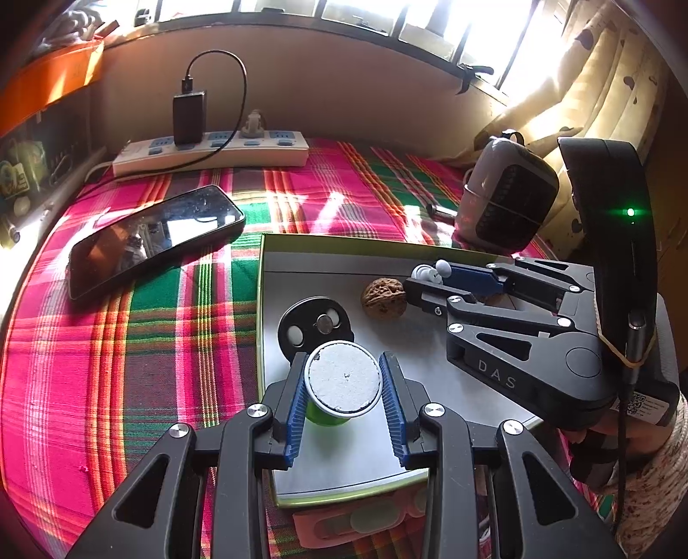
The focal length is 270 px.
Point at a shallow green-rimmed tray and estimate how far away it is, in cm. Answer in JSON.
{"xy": [274, 250], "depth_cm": 16.7}
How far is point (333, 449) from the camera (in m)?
0.119
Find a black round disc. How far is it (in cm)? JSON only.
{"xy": [313, 329], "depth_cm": 13.9}
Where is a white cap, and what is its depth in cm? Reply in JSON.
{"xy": [342, 377], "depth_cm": 10.3}
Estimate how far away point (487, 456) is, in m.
0.061
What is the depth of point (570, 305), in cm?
10.0
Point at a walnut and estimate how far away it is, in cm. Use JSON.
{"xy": [383, 298], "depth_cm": 16.4}
